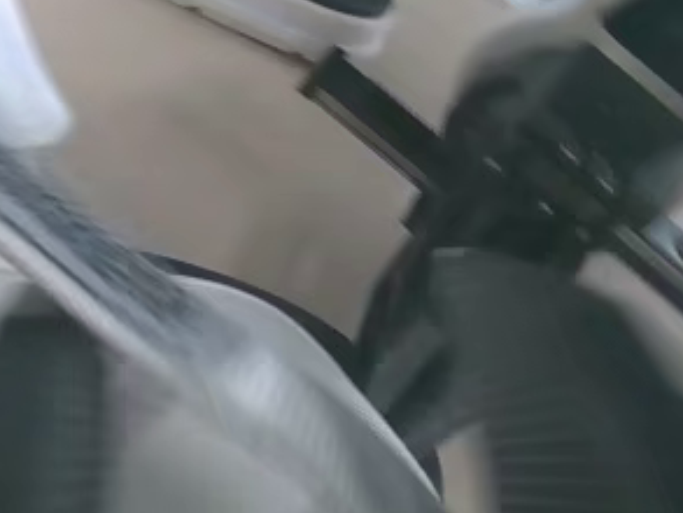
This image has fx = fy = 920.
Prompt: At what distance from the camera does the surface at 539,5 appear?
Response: 22.2 cm

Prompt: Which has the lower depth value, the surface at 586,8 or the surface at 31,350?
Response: The surface at 31,350

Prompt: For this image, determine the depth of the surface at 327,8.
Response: 35.5 cm

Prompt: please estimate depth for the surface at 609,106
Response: 19.5 cm

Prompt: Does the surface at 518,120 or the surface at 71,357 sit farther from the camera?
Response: The surface at 518,120

